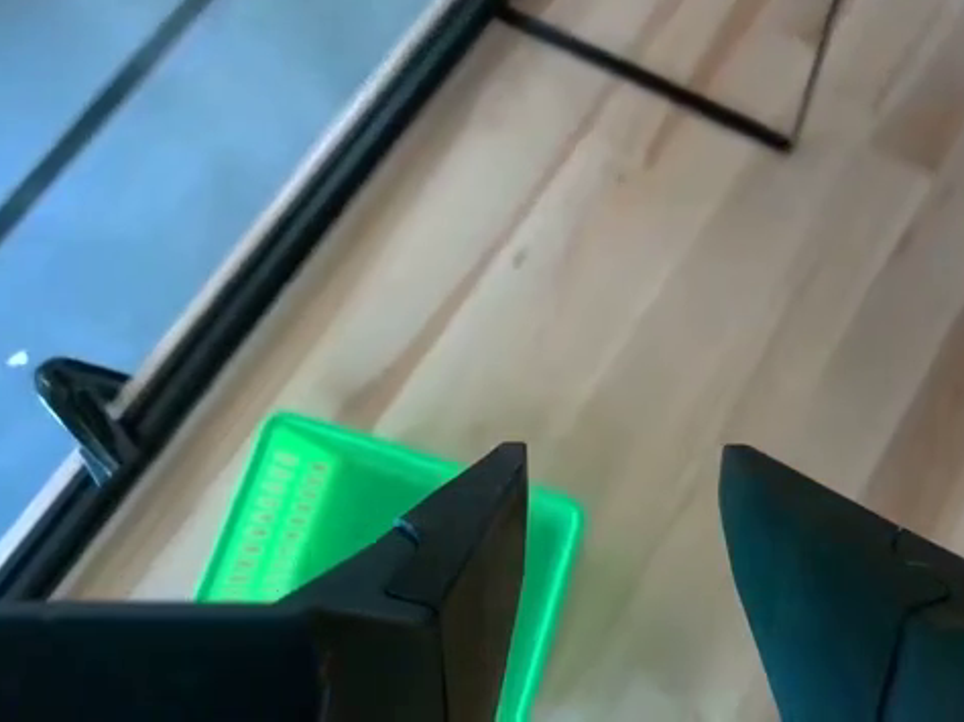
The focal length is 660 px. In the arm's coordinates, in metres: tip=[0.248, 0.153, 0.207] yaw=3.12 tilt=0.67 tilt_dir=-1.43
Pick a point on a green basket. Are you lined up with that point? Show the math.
Green basket: at (334, 480)
Where the gripper would land, going straight down: (656, 539)
Offset right in the image ≈ -0.165 m
Offset up in the image ≈ 0.029 m
Image right, in the arm's axes = (cos(yaw), sin(yaw)) = (cos(3.12), sin(3.12)) = (-1.000, 0.022)
Image up, in the arm's axes = (-sin(yaw), cos(yaw)) = (-0.022, -1.000)
Move = offset right × image right + offset up × image up = -0.165 × (-1.000, 0.022) + 0.029 × (-0.022, -1.000) = (0.164, -0.033) m
Target = tip + move = (0.248, 0.153) + (0.164, -0.033) = (0.412, 0.120) m
Distance to move = √(0.164² + (-0.033)²) = 0.167 m
Lined up (within 0.02 m)? 0.167 ≥ 0.02, so no
